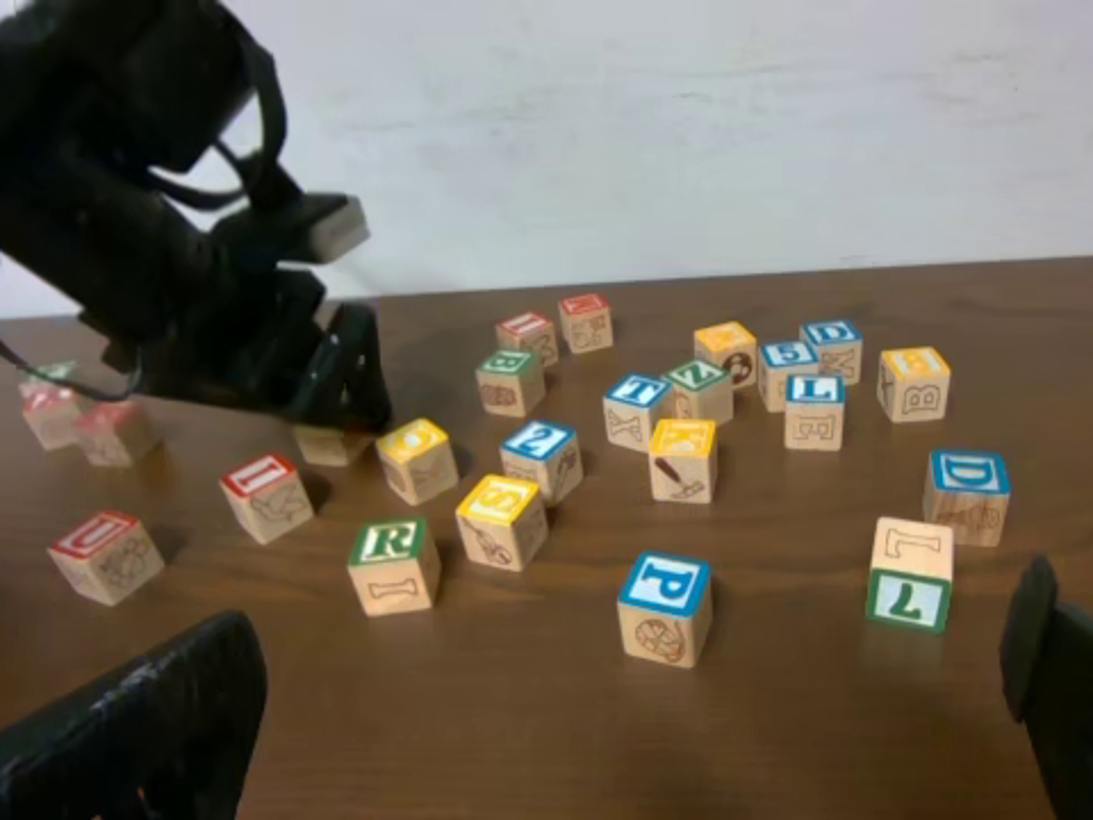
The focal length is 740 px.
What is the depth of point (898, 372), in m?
0.404
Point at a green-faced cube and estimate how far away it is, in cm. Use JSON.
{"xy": [395, 568], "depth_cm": 31.5}
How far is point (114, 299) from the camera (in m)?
0.292
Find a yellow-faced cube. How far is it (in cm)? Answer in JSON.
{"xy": [502, 511], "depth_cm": 33.2}
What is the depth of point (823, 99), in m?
0.537
